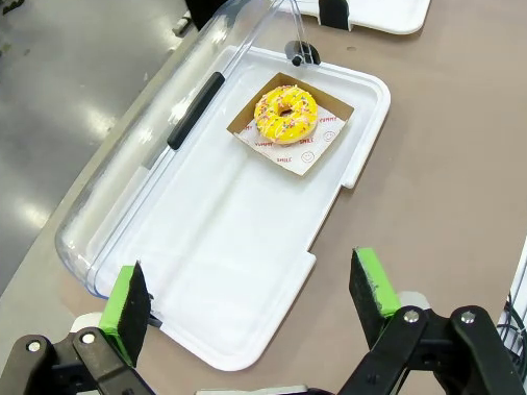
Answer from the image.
the yellow donut width:
91 mm
depth at the yellow donut:
548 mm
